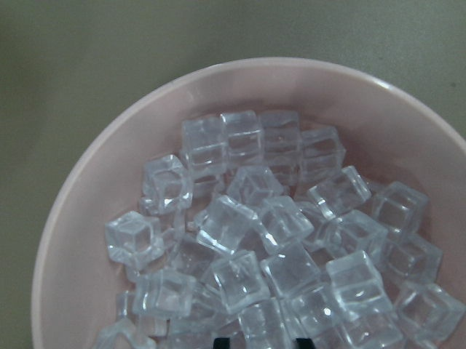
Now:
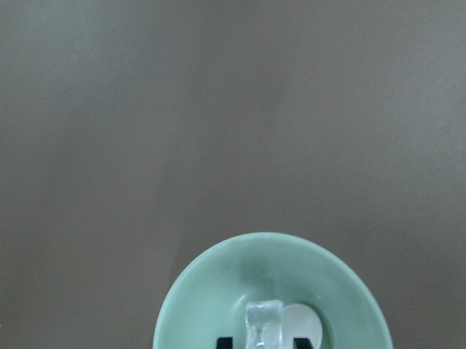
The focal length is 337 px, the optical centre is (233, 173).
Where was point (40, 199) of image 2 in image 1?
out of view
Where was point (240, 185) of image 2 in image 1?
out of view
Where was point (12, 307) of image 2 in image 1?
out of view
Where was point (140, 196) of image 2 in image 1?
out of view
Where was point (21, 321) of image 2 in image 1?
out of view
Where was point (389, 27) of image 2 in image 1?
out of view
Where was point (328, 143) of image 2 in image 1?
out of view
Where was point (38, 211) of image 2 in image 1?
out of view
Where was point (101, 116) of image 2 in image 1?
out of view
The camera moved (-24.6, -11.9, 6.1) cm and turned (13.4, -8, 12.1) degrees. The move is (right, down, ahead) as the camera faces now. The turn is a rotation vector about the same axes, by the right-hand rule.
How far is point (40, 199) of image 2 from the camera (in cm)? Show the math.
Same point in image 1: out of view, so can't triangulate
Depth ≈ 32.0 cm
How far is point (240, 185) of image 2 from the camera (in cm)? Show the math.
Same point in image 1: out of view, so can't triangulate
Depth ≈ 28.2 cm
